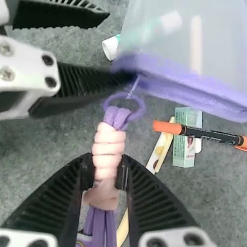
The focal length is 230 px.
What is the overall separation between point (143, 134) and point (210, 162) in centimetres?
7.8

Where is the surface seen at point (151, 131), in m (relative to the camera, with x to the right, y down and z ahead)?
(0.029, 0.008, 0.241)

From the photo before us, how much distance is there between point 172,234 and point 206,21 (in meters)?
0.216

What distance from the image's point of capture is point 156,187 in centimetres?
10.2

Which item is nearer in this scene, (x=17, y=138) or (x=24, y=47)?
(x=24, y=47)

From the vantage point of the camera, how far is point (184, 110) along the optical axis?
0.228 meters

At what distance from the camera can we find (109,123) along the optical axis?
124 mm

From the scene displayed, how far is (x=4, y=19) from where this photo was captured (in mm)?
90

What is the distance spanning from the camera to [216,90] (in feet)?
0.522

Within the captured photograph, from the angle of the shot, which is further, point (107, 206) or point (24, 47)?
point (107, 206)

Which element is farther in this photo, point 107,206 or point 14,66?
point 107,206

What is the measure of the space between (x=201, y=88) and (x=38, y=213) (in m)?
0.122

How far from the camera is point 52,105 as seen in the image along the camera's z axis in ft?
0.359

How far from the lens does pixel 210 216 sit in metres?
0.245

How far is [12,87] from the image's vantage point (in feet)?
0.285

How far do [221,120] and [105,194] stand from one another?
180 mm

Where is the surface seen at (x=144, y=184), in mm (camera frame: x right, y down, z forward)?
(9, 28, 105)
